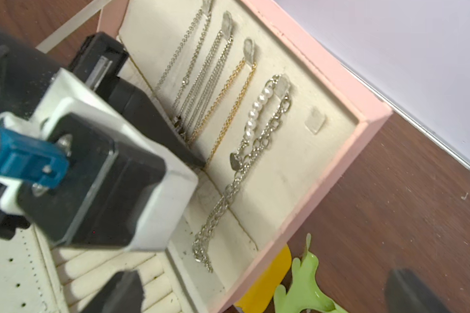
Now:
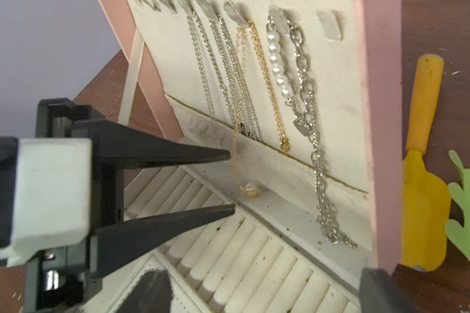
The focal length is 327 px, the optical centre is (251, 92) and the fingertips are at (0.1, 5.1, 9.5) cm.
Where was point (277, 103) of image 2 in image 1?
[227, 130]
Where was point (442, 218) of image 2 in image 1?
[276, 280]
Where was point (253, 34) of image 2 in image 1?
[249, 73]
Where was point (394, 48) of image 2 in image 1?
[344, 168]
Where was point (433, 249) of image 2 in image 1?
[257, 300]
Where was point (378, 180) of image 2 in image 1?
[275, 244]
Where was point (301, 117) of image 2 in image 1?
[242, 156]
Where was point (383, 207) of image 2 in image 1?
[261, 264]
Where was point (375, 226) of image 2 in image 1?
[247, 275]
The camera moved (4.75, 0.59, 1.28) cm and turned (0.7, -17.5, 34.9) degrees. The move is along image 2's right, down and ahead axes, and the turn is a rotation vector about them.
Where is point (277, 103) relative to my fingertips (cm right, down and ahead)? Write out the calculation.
Same point in image 1: (227, 130)
Lens distortion: small
Without the rotation = (227, 130) rotated by (-0.7, 17.5, -34.9) degrees = (351, 112)
Disparity in x = 351 - 277 = 74 px
Pixels from centre = 351 - 251 = 100 px
Depth = (focal length * move right - pixels from centre * move ahead) / disparity = (327 * 4.75 - 100 * 1.28) / 74 = (1553.25 - 128) / 74 = 1425.25 / 74 = 19.3 cm
Right of the camera = (x - centre x) * depth / focal length = (277 - 251) * 19.3 / 327 = 1.5 cm
Down from the camera = (y - centre y) * depth / focal length = (103 - 92) * 19.3 / 327 = 0.6 cm
Offset = (right, down, depth) - fingertips = (1.5, 0.6, 19.3) - (0.1, 5.1, 9.5) = (1.4, -4.5, 9.8) cm
Between the fingers? no
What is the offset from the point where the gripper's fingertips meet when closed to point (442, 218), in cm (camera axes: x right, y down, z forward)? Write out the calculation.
Same point in image 1: (276, 280)
Lens distortion: small, but non-square pixels can throw off triangulation
Depth ≈ 25.5 cm
Right of the camera ≈ 14.9 cm
Down from the camera ≈ 9.2 cm
Offset = (right, down, depth) - fingertips = (14.9, 9.2, 25.5) - (0.1, 5.1, 9.5) = (14.8, 4.1, 16.0) cm
Between the fingers? no
